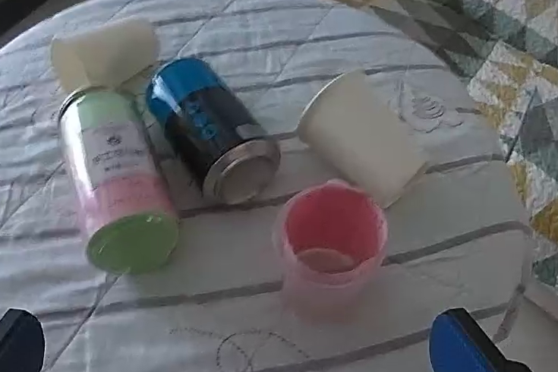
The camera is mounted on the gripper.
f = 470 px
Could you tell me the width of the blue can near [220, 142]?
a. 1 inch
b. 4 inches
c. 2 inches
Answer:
c
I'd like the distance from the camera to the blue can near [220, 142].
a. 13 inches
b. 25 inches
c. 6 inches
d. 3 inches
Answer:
a
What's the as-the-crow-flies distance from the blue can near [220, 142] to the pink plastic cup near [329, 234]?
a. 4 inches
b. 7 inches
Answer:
a
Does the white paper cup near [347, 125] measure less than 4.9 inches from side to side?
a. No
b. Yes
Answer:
b
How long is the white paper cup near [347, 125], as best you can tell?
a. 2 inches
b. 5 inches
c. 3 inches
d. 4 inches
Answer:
d
